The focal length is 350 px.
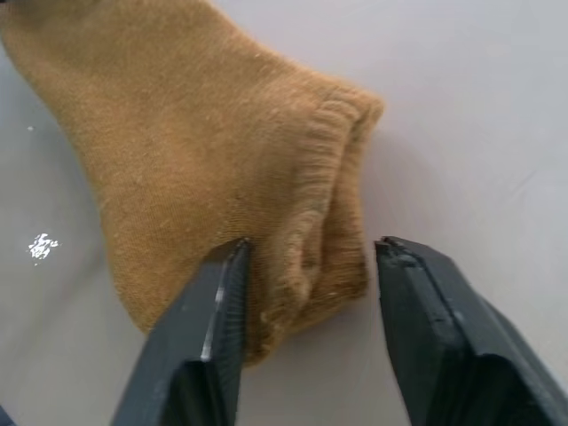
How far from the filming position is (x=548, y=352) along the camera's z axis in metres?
0.091

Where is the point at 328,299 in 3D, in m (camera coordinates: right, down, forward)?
(0.012, 0.022, 0.089)

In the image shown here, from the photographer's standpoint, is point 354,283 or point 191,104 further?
point 191,104

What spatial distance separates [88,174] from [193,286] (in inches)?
2.74

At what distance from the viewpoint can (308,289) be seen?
0.086 m

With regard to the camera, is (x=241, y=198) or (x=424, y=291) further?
(x=241, y=198)

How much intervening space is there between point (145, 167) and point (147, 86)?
33mm

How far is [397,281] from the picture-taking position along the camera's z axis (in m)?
0.077

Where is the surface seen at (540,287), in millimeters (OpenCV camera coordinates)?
(74, 21, 97)

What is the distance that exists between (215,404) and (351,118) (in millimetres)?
74

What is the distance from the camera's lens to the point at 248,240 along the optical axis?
9.6cm

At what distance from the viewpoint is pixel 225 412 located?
6.5 centimetres

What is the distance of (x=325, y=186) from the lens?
0.293 feet

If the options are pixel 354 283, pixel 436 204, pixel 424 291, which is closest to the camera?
pixel 424 291

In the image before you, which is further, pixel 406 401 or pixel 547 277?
pixel 547 277

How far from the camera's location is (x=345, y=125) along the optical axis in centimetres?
9.3

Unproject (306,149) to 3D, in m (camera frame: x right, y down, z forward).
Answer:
(0.007, -0.017, 0.092)

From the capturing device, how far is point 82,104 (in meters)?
0.121

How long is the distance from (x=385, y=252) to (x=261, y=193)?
0.038 metres

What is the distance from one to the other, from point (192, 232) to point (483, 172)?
94mm

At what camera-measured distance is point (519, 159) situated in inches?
4.46

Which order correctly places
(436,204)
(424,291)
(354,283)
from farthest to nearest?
(436,204) → (354,283) → (424,291)

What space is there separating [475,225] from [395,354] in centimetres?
5.2
